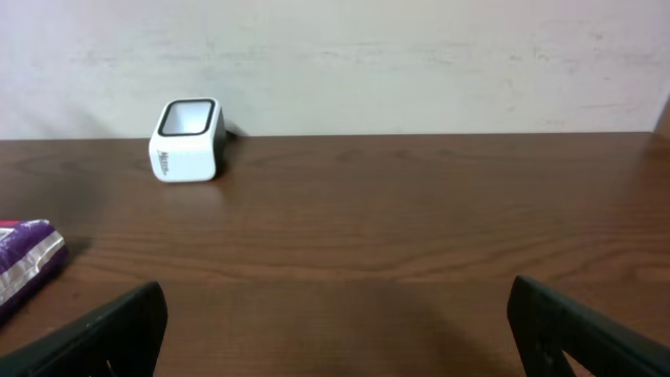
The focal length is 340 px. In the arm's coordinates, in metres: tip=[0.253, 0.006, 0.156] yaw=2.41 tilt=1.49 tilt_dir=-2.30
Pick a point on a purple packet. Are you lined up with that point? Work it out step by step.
Purple packet: at (34, 250)
Spot straight below the gripper: below the image
Error right in the image ≈ -0.279 m
Error up in the image ≈ 0.172 m
Image right, in the arm's axes = (cos(yaw), sin(yaw)) = (cos(2.41), sin(2.41)) = (-0.744, 0.668)
Image up, in the arm's axes = (-sin(yaw), cos(yaw)) = (-0.668, -0.744)
Move = error right × image right + error up × image up = -0.279 × (-0.744, 0.668) + 0.172 × (-0.668, -0.744) = (0.093, -0.314) m
Goal = tip + move = (0.253, 0.006) + (0.093, -0.314) = (0.346, -0.308) m
Distance to move = √(0.093² + (-0.314)²) = 0.327 m
Lined up (within 0.02 m)? 0.327 ≥ 0.02, so no
